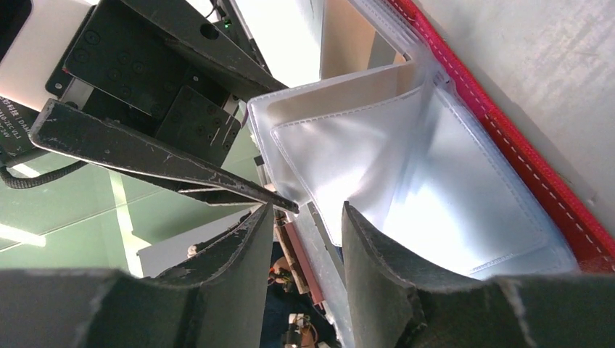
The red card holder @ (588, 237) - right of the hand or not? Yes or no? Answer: yes
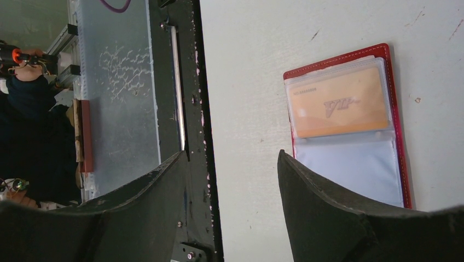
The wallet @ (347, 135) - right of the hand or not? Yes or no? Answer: yes
